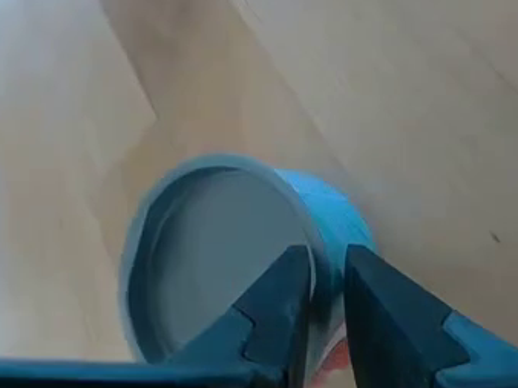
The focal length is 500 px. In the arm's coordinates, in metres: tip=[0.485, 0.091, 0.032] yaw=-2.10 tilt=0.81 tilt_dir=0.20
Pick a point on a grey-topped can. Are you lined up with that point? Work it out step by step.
Grey-topped can: at (221, 259)
Where the gripper would land, going straight down: (378, 270)
Error right in the image ≈ -0.027 m
Error up in the image ≈ 0.003 m
Image right, in the arm's axes = (cos(yaw), sin(yaw)) = (cos(-2.10), sin(-2.10)) = (-0.505, -0.863)
Image up, in the arm's axes = (-sin(yaw), cos(yaw)) = (0.863, -0.505)
Move = error right * image right + error up * image up = -0.027 * (-0.505, -0.863) + 0.003 * (0.863, -0.505) = (0.016, 0.022) m
Target = tip + move = (0.485, 0.091) + (0.016, 0.022) = (0.501, 0.113) m
Length of the move = sqrt(0.016^2 + 0.022^2) = 0.027 m
Lined up (within 0.02 m)? 0.027 >= 0.02, so no
